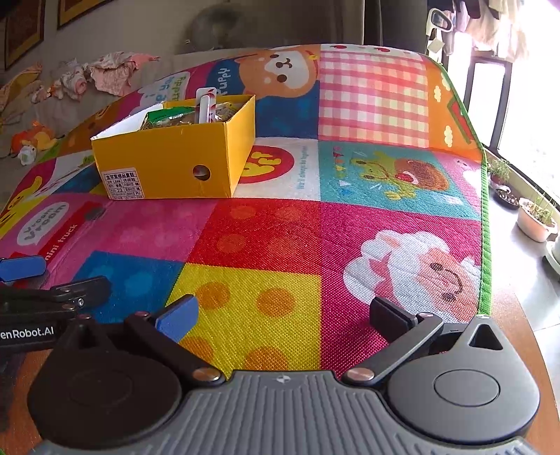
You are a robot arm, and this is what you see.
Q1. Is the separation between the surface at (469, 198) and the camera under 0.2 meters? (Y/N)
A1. N

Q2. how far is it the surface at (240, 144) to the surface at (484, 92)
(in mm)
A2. Approximately 3013 millimeters.

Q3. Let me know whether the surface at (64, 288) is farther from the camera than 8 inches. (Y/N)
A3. N

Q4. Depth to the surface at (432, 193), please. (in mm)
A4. Roughly 280 millimeters from the viewpoint.

